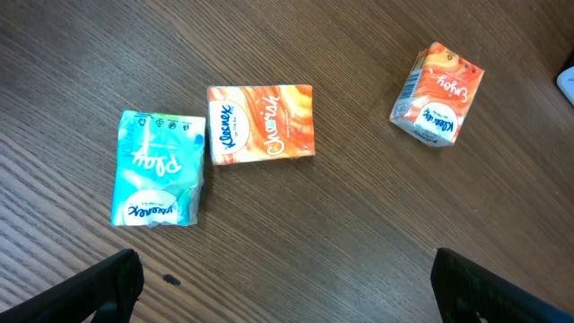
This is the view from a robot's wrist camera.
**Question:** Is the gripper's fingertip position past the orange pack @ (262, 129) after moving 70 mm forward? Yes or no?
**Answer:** no

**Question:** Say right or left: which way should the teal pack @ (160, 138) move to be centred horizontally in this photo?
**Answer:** right

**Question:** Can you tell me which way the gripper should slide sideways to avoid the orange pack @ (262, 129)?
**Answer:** right

